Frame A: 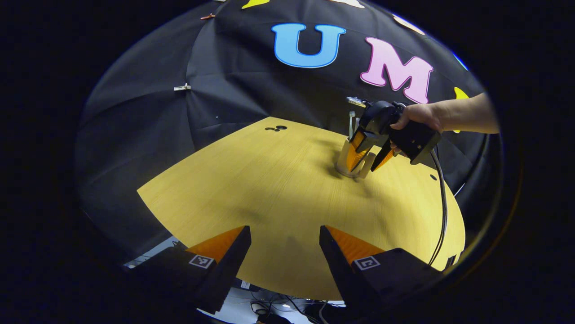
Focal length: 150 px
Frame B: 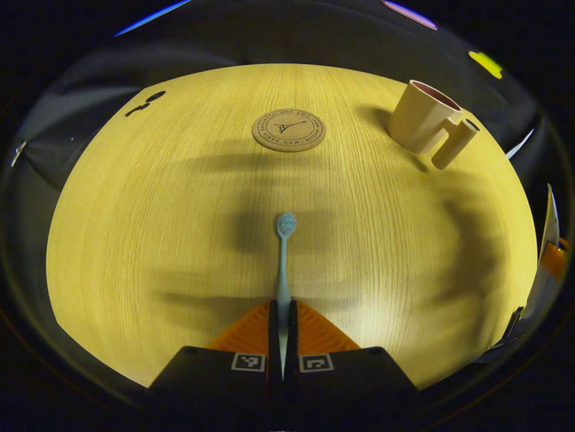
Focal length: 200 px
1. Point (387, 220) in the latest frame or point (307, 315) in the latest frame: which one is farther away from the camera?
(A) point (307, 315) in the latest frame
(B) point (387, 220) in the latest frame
B
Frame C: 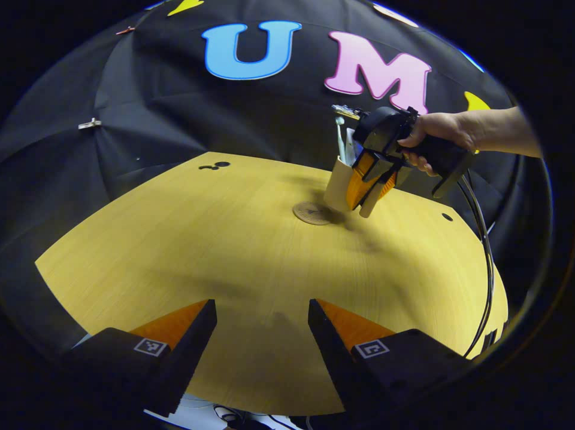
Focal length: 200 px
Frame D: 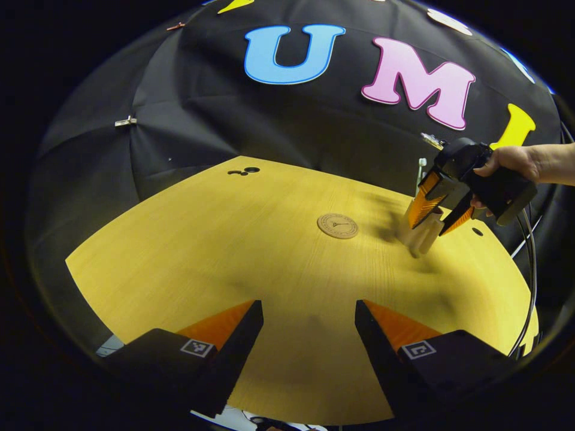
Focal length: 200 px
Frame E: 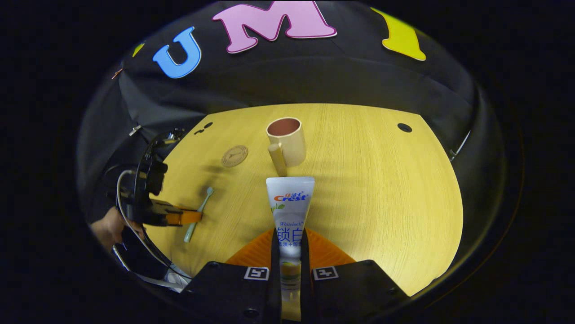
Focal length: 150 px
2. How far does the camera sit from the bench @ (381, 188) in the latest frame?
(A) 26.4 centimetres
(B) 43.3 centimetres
A
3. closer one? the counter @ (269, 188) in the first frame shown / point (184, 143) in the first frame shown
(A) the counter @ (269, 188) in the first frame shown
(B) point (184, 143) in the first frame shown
A
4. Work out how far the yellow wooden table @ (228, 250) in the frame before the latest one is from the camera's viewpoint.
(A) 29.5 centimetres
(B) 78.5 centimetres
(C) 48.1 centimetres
A
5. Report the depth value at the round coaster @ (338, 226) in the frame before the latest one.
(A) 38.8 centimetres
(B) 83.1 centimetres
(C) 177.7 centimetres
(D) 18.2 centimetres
A
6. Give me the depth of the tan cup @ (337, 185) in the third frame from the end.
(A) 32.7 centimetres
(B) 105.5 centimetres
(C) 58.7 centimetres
A
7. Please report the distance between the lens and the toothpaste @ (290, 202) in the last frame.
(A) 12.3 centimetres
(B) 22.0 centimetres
A
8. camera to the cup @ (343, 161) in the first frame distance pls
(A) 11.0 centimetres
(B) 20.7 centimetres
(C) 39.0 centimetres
C
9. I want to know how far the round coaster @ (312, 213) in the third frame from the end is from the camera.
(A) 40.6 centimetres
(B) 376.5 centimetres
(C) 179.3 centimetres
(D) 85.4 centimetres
A
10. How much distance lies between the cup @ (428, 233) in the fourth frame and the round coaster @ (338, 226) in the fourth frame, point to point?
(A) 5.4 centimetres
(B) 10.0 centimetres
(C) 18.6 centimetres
C
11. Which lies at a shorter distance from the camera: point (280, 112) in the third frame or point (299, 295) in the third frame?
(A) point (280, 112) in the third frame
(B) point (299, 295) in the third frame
B
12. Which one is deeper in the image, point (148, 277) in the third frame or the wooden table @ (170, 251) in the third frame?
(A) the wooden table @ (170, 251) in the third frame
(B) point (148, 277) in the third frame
A
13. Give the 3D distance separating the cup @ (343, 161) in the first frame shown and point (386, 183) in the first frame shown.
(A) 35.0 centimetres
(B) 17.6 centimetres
B
